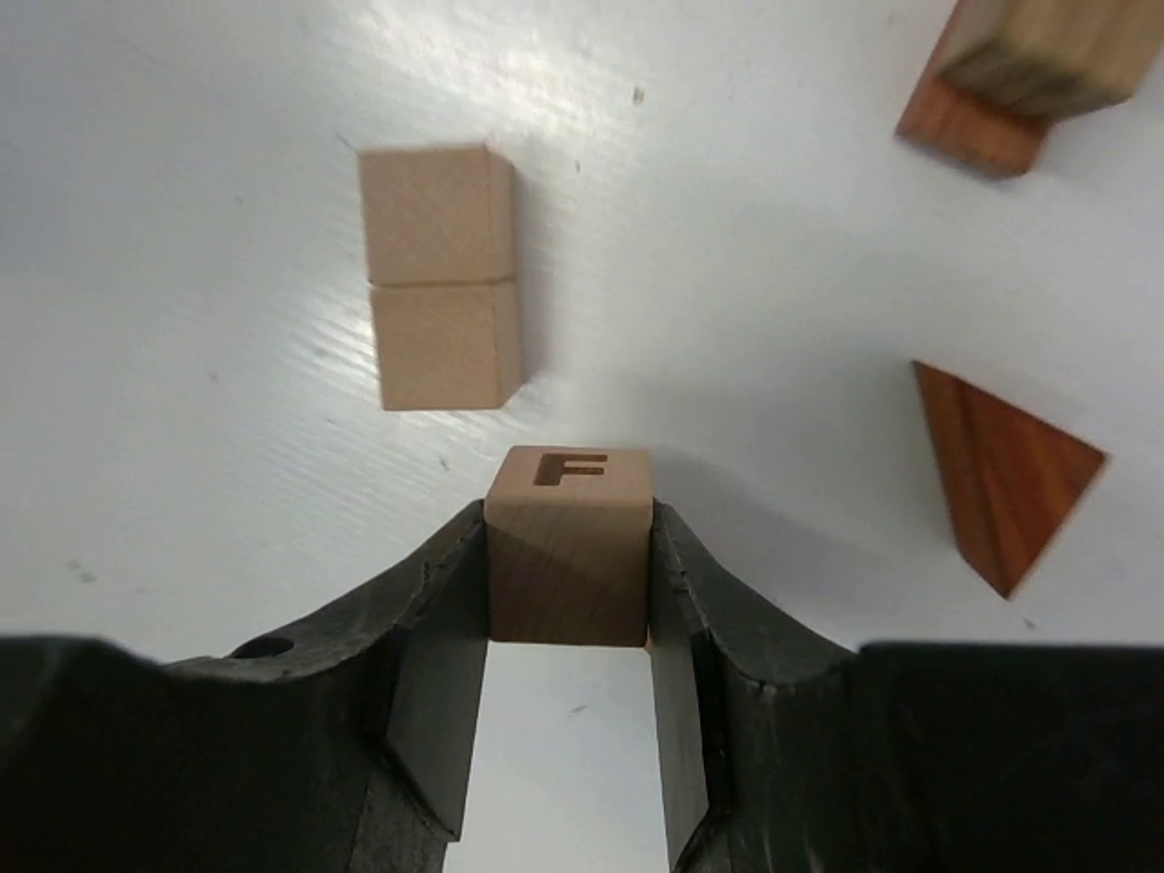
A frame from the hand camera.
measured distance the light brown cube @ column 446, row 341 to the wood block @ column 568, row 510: 6.4 cm.
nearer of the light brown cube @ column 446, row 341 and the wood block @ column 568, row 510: The wood block.
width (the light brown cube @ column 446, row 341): 3.5 cm.
